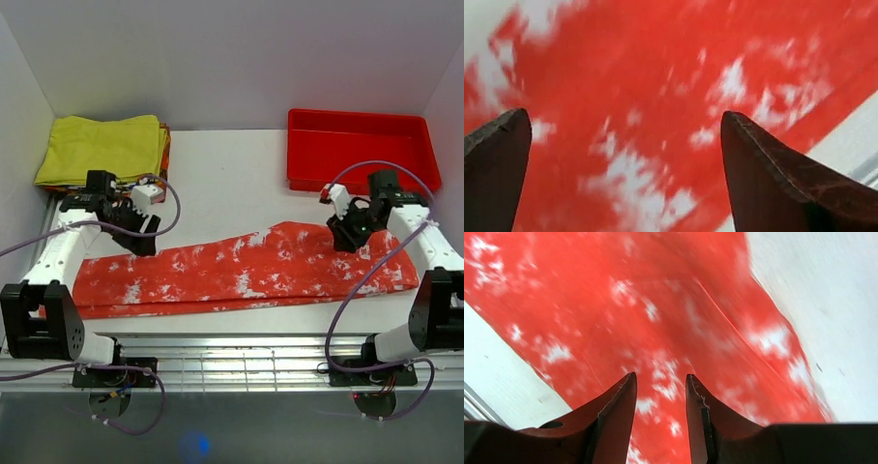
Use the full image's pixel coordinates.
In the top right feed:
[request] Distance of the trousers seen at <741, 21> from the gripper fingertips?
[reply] 12.8 cm
